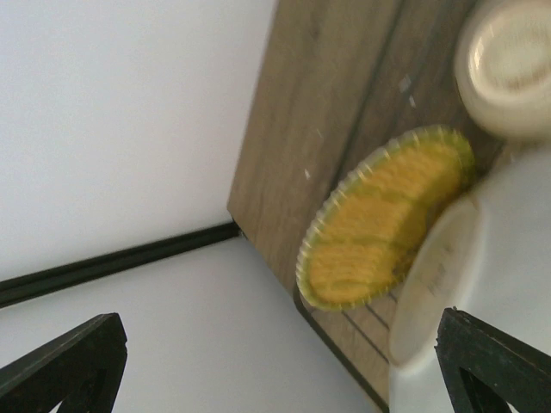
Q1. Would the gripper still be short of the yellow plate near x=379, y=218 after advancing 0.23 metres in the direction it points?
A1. No.

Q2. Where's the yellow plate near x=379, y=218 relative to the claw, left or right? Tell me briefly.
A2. Should be right.

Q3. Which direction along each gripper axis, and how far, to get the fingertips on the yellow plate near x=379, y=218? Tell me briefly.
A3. Go 0.082 metres right, 0.052 metres down and 0.177 metres forward.

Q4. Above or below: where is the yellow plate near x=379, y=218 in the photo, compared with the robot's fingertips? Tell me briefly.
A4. In the photo, the yellow plate near x=379, y=218 is above the robot's fingertips.

